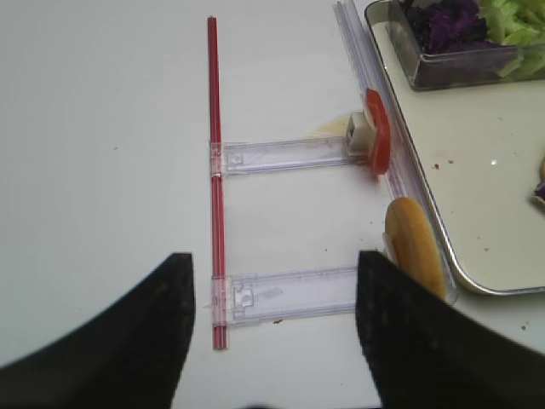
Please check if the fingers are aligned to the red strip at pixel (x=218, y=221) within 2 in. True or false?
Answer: False
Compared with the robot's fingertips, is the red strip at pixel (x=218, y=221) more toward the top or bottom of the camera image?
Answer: Top
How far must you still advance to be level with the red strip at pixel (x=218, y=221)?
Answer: Roughly 9.1 in
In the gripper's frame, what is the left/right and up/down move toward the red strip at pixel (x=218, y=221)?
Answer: 1.9 in left, then 3.7 in down
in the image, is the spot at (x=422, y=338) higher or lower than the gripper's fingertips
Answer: Lower
